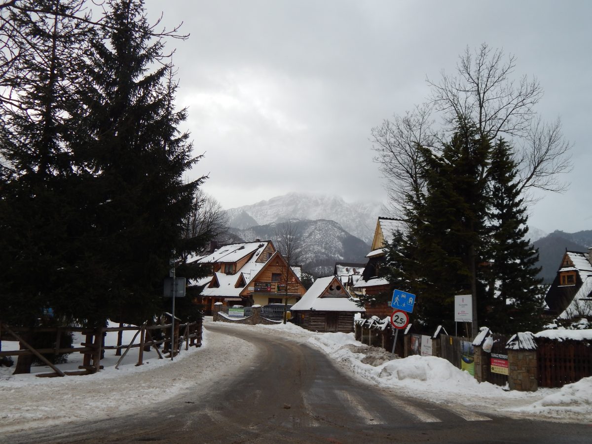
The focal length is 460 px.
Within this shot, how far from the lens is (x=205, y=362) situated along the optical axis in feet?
55.2

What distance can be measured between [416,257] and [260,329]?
74.0 feet

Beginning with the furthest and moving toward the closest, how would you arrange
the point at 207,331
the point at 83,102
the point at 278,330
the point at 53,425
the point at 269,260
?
the point at 269,260 → the point at 278,330 → the point at 207,331 → the point at 83,102 → the point at 53,425

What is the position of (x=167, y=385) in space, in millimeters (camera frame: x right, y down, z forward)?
(-3226, 4121, 11516)

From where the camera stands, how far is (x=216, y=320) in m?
50.5

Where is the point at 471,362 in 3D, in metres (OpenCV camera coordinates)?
(5.29, 4.24, 13.75)

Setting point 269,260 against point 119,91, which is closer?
point 119,91

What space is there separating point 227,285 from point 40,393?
50.8 meters

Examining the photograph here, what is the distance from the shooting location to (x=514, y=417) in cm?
876

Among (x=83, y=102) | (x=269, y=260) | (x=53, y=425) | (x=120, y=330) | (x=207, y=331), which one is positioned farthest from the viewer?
(x=269, y=260)

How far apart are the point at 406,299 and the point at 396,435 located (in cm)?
1054

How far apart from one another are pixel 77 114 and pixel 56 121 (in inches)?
59.3

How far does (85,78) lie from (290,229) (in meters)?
54.4

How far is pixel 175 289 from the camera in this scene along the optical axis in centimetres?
1605

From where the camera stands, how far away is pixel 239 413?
8.54 metres

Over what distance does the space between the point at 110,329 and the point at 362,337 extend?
57.5ft

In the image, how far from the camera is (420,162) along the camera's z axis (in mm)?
21031

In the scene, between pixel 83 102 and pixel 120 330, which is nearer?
pixel 83 102

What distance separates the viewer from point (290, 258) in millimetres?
59656

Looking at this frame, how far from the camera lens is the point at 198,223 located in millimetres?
43469

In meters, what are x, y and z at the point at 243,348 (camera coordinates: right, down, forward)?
(-2.66, 6.45, 23.39)

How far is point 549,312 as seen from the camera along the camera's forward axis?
4409 cm

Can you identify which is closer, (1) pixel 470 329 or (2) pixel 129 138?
(2) pixel 129 138
